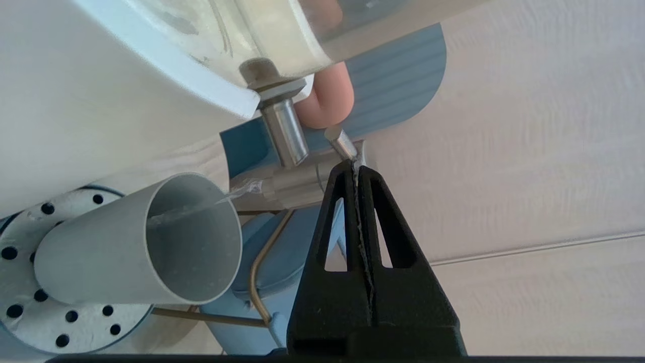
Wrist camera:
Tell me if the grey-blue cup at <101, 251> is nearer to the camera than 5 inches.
No
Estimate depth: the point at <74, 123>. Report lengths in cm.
Roughly 12.3 centimetres
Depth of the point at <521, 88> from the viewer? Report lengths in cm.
Roughly 88.4 centimetres
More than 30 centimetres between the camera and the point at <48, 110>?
No
